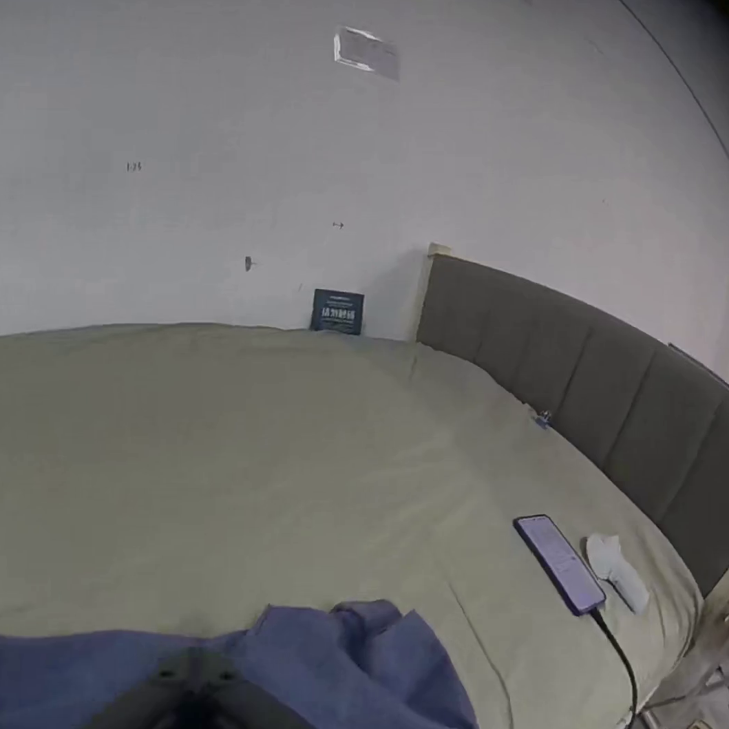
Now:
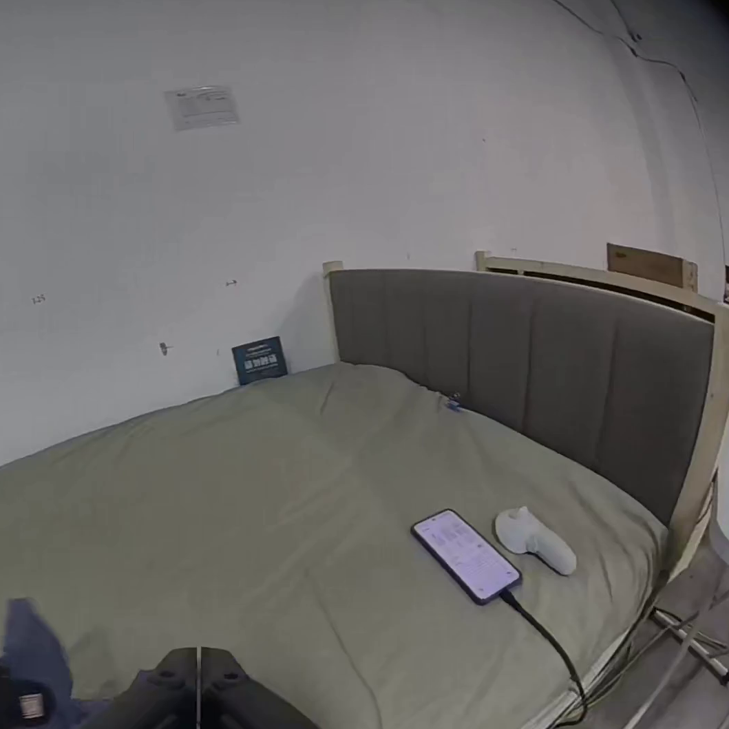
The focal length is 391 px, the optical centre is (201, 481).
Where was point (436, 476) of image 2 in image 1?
[531, 480]
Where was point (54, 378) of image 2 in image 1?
[122, 255]
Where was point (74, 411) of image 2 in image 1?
[130, 298]
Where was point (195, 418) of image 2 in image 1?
[269, 343]
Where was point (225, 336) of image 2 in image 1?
[312, 275]
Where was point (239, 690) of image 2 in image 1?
on the gripper
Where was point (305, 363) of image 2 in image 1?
[380, 331]
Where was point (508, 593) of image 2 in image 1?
[597, 611]
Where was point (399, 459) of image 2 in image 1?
[498, 451]
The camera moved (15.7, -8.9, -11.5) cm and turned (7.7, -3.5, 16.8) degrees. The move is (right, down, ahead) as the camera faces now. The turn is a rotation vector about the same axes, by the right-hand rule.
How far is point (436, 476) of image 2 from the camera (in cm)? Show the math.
Match in image 1: (531, 480)
Lens distortion: too large to triangulate
Estimated depth ~ 57.0 cm
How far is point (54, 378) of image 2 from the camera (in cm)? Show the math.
Match in image 1: (122, 255)
Lens distortion: too large to triangulate
Estimated depth ~ 119.2 cm
